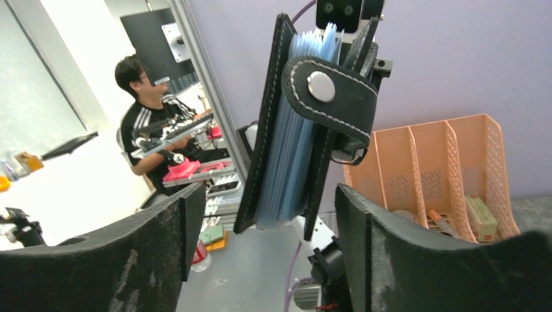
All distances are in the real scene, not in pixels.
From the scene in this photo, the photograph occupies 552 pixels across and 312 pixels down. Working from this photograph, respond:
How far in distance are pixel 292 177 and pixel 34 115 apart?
311.2cm

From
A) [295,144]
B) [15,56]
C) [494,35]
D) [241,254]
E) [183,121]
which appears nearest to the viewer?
[295,144]

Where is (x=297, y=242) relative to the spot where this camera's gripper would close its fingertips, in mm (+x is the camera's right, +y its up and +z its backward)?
(55, -240, -680)

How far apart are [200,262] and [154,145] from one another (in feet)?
3.061

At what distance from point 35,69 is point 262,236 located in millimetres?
2804

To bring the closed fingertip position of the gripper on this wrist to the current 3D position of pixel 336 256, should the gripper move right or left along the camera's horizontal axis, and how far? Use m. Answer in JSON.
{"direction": "right", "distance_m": 0.023}

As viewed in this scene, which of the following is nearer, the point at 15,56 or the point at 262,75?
the point at 262,75

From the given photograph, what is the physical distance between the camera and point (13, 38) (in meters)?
2.350

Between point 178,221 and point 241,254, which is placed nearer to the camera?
point 178,221

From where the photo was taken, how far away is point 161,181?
5.242ft

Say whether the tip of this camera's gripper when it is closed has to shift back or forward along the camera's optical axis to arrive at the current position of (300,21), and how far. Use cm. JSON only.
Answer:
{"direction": "forward", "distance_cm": 51.7}

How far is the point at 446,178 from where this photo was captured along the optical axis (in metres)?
0.710

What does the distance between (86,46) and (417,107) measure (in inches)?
121.65

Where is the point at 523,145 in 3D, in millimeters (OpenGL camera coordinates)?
(604, 24, -695)

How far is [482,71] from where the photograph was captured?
2.112 ft

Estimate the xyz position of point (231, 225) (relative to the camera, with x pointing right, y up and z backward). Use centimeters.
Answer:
(-17.5, -25.1, -99.4)

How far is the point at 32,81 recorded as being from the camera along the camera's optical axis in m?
2.427

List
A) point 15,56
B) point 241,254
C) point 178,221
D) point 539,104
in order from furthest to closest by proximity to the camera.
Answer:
1. point 15,56
2. point 241,254
3. point 539,104
4. point 178,221

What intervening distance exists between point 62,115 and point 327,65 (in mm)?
3259

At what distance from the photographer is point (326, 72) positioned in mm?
121

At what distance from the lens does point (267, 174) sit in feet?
0.437

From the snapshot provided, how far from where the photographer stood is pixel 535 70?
0.623 meters

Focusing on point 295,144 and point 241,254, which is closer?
point 295,144

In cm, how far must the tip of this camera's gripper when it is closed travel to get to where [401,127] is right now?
61.8

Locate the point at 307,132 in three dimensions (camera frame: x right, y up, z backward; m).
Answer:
(0.012, 0.010, -0.129)

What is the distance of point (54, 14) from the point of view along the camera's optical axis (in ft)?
7.916

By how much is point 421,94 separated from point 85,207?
2753 mm
